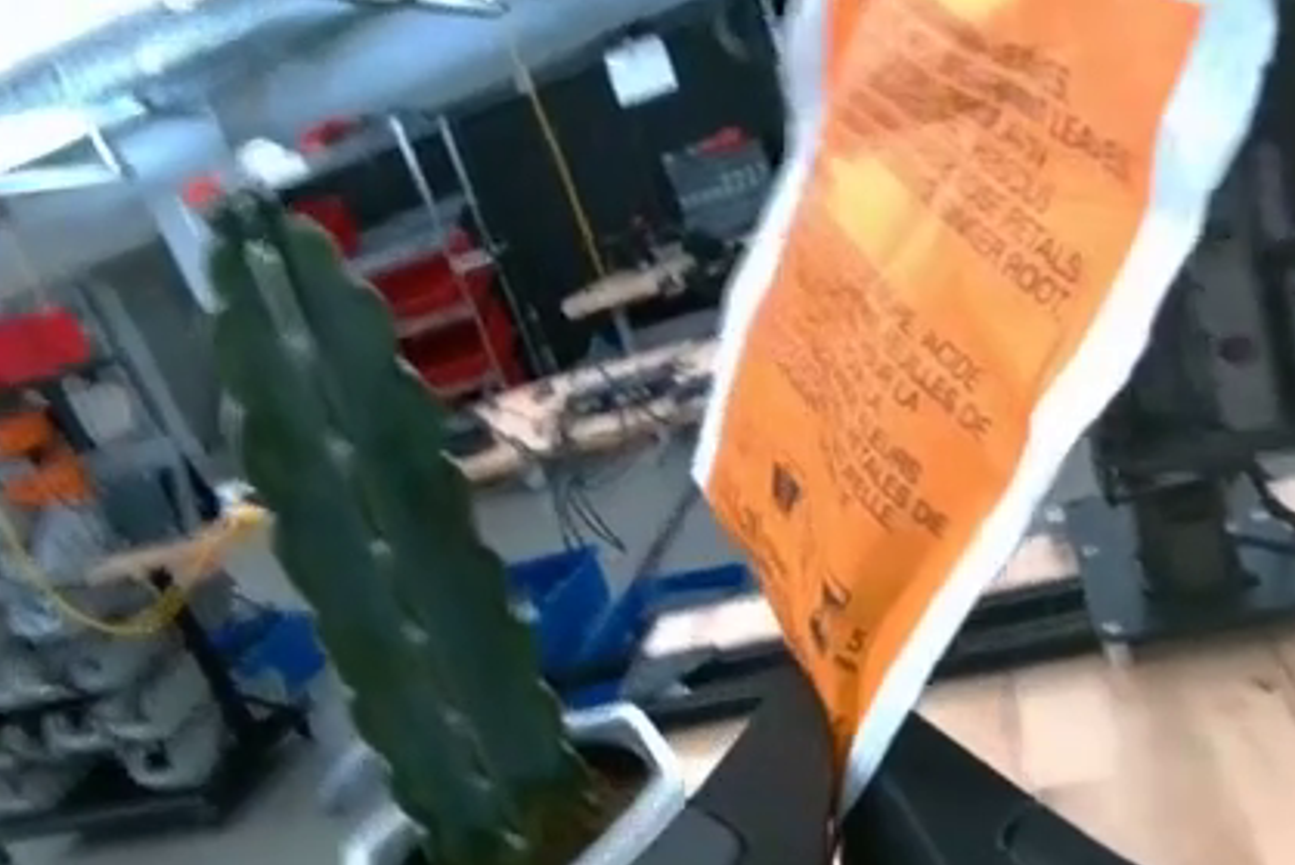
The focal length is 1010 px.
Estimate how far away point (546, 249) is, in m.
4.75
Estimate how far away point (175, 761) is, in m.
2.67
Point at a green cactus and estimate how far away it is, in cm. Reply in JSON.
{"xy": [395, 568], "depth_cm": 30.9}
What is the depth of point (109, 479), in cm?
239.8
